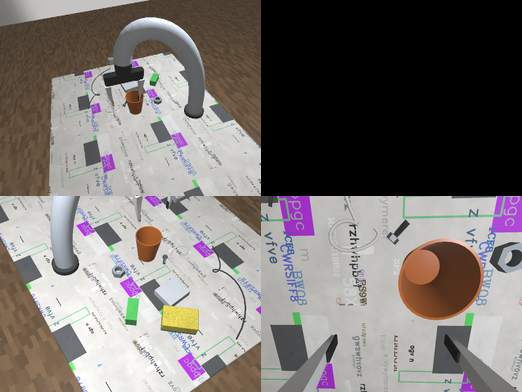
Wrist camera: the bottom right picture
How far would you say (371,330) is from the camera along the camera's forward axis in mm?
301

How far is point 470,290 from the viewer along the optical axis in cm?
18.9

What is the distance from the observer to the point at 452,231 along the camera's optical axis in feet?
0.823

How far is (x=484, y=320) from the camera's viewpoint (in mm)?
300

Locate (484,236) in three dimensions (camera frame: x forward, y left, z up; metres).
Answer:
(0.255, -0.140, 0.085)

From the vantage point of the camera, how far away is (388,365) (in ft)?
1.075

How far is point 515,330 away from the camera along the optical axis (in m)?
0.309

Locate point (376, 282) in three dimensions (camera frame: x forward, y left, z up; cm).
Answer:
(27.2, 2.6, 1.9)

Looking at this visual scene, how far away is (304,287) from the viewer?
0.270m

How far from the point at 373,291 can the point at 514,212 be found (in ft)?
0.774

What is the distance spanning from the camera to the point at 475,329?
1.002 feet

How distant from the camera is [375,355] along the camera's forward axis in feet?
1.046

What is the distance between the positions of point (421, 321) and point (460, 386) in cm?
17.6

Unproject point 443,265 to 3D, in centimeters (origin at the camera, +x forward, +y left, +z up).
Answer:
(25.0, -7.7, 4.2)

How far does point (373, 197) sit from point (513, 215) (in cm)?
20.2

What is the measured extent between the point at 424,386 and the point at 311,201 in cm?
39.4

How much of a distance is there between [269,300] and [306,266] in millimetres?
97

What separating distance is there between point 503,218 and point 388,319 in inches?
9.22
